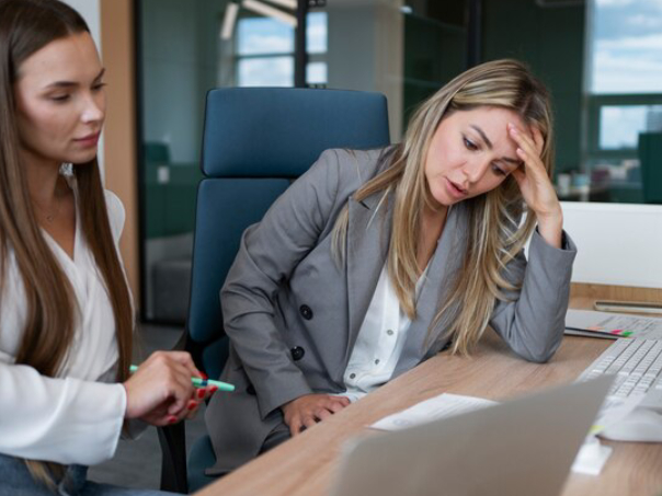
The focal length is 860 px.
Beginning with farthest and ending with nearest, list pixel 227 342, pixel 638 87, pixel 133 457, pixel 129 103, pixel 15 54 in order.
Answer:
pixel 129 103 → pixel 638 87 → pixel 133 457 → pixel 227 342 → pixel 15 54

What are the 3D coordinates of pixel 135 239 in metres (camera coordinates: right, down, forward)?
(-1.16, -0.05, 5.08)

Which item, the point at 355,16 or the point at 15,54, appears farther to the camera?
the point at 355,16

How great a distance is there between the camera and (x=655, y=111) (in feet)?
13.3

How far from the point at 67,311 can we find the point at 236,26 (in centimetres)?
399

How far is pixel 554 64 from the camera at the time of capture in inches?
166

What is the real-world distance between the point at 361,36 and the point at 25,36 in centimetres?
365

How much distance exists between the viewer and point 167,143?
16.7 ft

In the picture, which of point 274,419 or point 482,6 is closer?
point 274,419

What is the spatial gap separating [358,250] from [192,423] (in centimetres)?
206

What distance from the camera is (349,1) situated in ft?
15.2

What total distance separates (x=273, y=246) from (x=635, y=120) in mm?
2993

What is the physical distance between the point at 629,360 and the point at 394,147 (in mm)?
640

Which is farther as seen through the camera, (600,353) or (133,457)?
(133,457)

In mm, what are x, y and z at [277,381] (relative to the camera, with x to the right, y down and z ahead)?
(-97, 244, 1565)

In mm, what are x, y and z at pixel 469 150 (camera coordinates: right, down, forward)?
(261, -184, 1614)

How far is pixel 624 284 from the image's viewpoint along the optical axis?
2248mm

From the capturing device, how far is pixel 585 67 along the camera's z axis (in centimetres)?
417

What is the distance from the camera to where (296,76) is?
479 centimetres

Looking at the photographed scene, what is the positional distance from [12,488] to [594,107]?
3658mm

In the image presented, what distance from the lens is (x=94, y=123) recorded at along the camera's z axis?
1.19 metres

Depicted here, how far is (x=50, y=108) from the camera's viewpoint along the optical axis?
1.15 metres

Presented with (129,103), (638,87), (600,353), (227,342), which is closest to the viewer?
(600,353)
